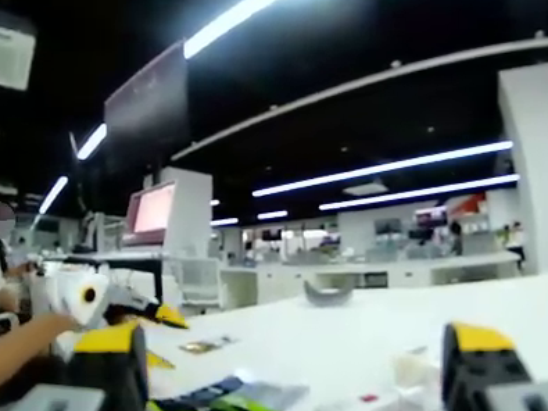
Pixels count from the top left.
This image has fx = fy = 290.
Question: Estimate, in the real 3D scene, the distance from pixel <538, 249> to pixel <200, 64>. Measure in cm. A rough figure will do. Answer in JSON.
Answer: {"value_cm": 377}

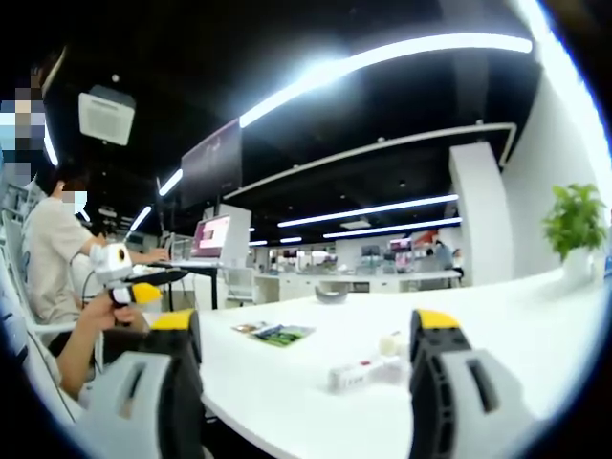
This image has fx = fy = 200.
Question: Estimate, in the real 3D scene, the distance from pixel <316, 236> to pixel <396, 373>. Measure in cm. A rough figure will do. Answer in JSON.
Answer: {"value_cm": 520}

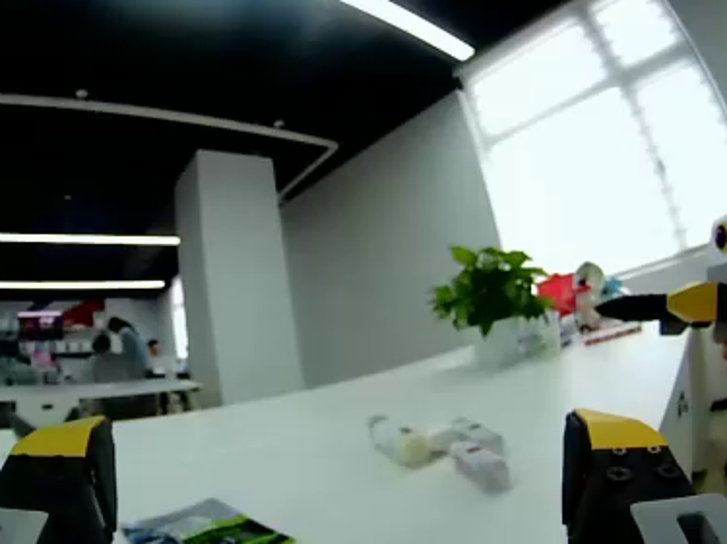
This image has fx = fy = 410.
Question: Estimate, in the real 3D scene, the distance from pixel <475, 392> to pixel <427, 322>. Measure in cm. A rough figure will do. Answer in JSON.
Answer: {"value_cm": 223}

